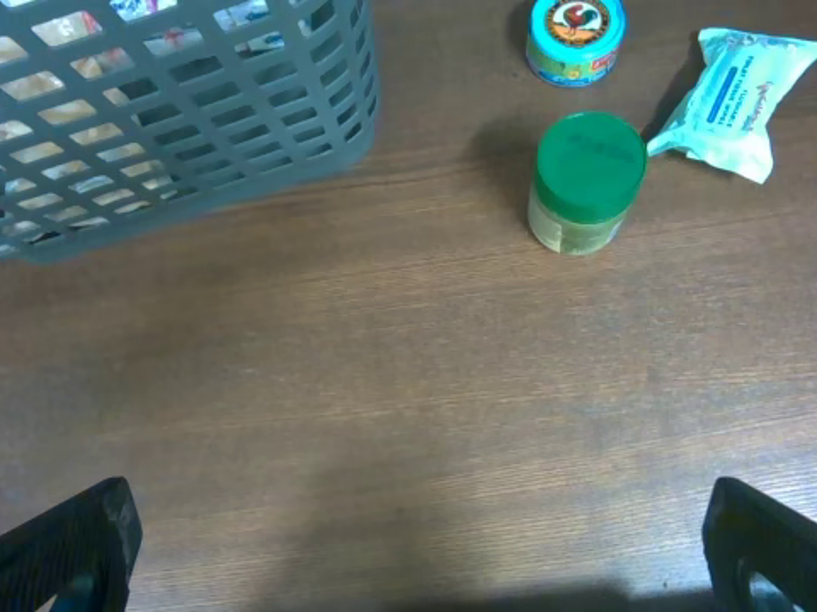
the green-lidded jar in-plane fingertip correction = right: 10 cm, up: 1 cm
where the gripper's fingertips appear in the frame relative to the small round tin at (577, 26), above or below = below
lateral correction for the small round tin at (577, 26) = right: 12 cm
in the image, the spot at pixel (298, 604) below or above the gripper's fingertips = below
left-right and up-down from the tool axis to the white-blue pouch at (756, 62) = right: 24 cm, up: 7 cm
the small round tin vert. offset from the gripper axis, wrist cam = up: 9 cm
